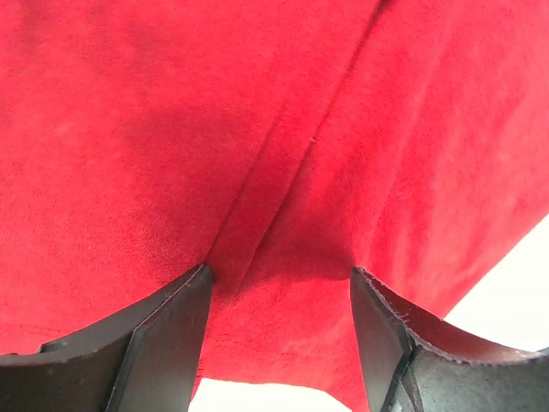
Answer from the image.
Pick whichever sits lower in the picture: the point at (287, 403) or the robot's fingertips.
The point at (287, 403) is lower in the picture.
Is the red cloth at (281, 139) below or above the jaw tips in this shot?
In the shot, the red cloth at (281, 139) is above the jaw tips.
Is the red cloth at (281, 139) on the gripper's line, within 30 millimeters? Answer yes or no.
No
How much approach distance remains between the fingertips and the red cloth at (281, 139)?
22 millimeters from the fingertips.
